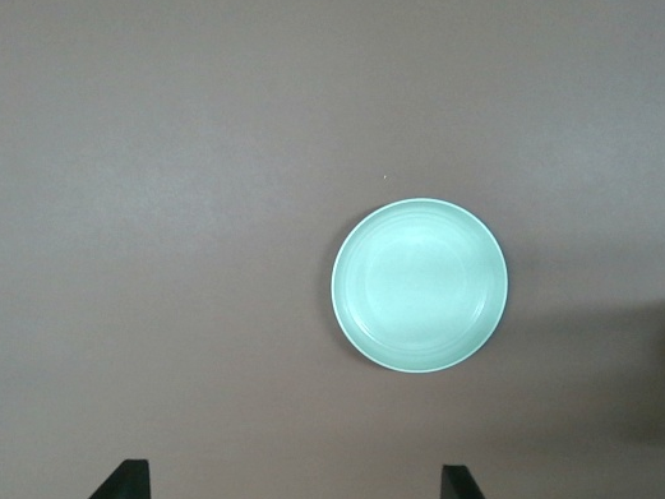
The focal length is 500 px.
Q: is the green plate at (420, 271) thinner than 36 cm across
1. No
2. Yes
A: 2
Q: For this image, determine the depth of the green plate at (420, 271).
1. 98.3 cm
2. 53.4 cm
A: 2
